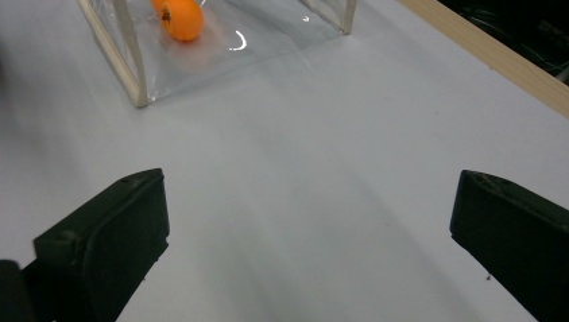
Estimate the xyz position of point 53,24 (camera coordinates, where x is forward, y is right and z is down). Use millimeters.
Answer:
(295, -235, -139)

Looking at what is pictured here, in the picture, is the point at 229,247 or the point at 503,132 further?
the point at 503,132

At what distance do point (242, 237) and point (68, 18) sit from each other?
300mm

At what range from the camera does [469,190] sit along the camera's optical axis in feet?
0.264

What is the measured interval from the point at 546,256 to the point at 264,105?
22.4 cm

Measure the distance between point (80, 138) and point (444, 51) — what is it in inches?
14.70

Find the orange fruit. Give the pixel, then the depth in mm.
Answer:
(180, 18), 280 mm

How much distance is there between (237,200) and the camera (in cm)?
21.2

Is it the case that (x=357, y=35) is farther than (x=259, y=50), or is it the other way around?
(x=357, y=35)

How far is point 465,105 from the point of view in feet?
0.942

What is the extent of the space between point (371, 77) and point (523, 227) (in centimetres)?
25.2

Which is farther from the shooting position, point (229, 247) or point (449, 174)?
point (449, 174)

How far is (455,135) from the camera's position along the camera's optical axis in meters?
0.265

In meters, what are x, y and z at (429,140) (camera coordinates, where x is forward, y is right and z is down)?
(0.259, 0.128, -0.018)

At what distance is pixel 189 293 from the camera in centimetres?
17.7

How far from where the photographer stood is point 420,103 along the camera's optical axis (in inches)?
11.14

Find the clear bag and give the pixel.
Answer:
(221, 46)

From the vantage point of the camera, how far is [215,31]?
31.3 cm

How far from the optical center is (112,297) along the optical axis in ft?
0.199
